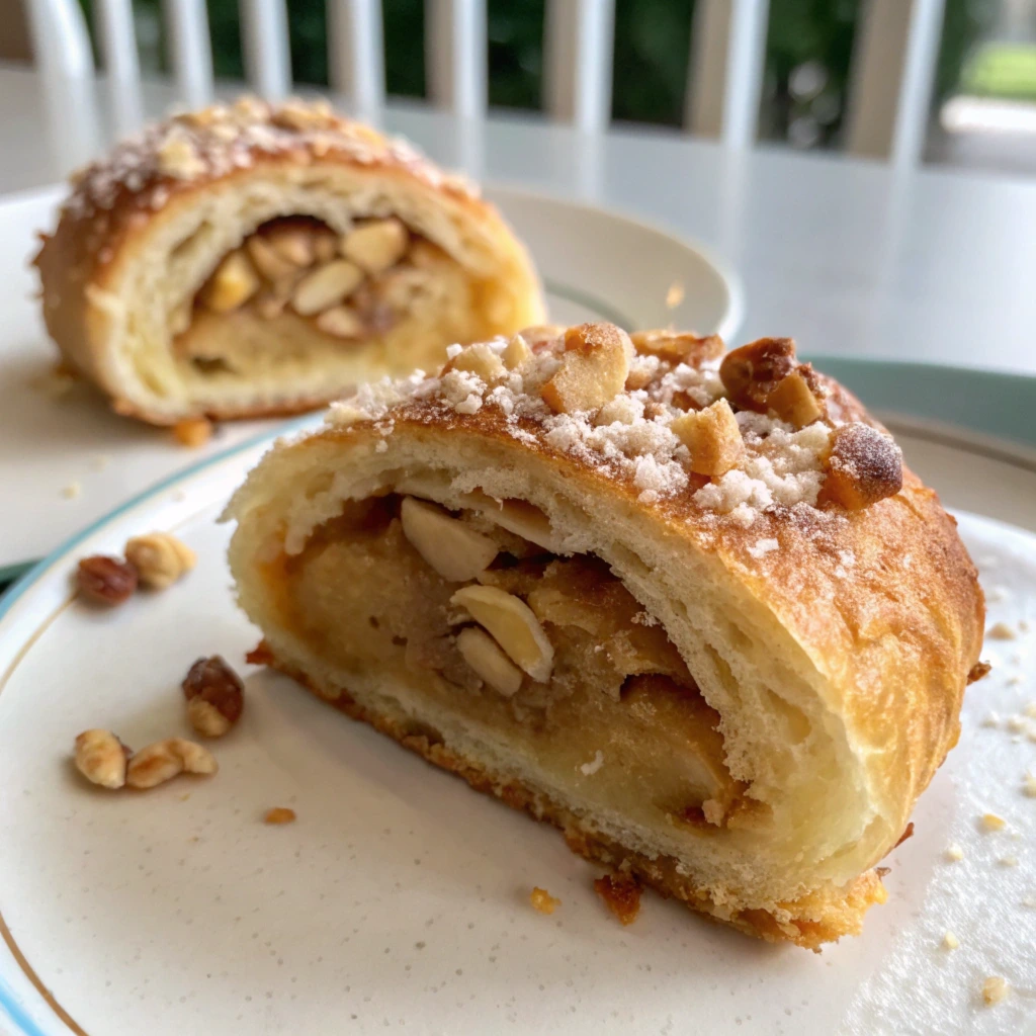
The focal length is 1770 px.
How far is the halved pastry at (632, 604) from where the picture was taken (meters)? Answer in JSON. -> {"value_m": 0.225}
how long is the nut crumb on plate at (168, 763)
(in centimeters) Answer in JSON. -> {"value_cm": 1.2}
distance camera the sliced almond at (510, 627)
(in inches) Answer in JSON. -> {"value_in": 9.3}
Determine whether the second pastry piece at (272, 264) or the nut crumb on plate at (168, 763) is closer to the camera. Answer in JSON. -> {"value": "nut crumb on plate"}
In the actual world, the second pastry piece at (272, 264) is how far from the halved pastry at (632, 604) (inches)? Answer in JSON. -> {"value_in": 6.2}
